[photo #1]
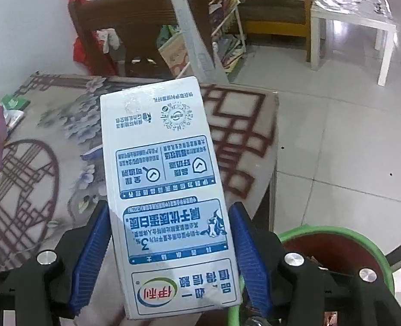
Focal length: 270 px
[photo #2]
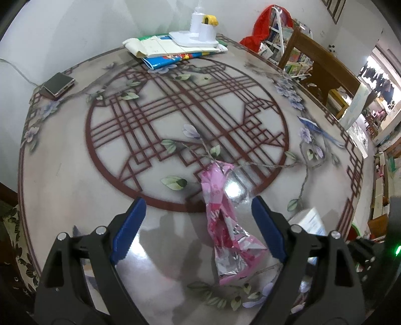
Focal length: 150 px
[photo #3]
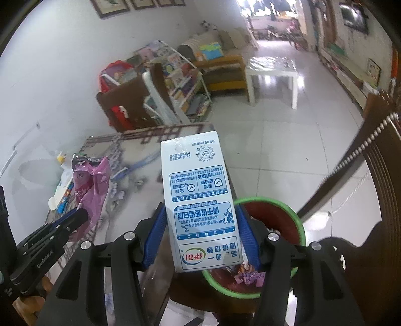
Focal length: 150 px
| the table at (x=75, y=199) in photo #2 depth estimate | 16 centimetres |
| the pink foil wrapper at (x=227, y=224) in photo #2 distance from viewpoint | 15 centimetres |
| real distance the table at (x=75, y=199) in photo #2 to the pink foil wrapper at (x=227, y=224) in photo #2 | 21 centimetres |
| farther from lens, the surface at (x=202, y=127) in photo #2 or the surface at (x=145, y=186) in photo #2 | the surface at (x=202, y=127) in photo #2 |
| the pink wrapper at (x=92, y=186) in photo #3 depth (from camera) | 15 centimetres |
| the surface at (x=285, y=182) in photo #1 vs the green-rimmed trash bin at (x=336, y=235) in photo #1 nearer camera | the green-rimmed trash bin at (x=336, y=235) in photo #1 |
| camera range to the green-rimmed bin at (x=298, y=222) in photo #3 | 28 centimetres |
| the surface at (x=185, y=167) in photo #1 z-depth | 11 centimetres |
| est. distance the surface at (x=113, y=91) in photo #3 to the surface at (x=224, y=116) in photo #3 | 129 centimetres |
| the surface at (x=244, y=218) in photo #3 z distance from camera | 10 centimetres |
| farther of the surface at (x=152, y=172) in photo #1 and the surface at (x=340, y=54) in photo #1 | the surface at (x=340, y=54) in photo #1 |
